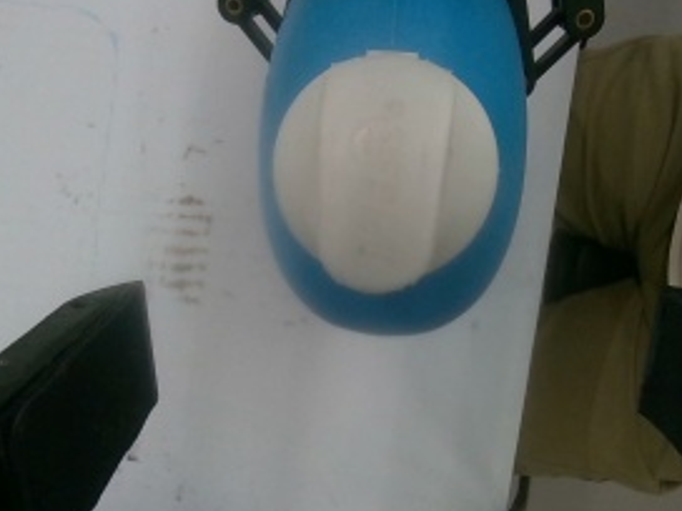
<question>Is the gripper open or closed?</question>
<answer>Open</answer>
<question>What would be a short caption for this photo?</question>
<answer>Blue and white object on a white table</answer>
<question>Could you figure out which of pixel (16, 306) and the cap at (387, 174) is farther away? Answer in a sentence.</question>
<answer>Depth comparison of pixel (16, 306) and the cap at (387, 174): the farther is pixel (16, 306).</answer>
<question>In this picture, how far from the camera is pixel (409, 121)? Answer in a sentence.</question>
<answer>Looking through the camera, pixel (409, 121) is about 0.075 metres away.</answer>
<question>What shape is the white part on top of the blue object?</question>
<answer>Roughly round</answer>
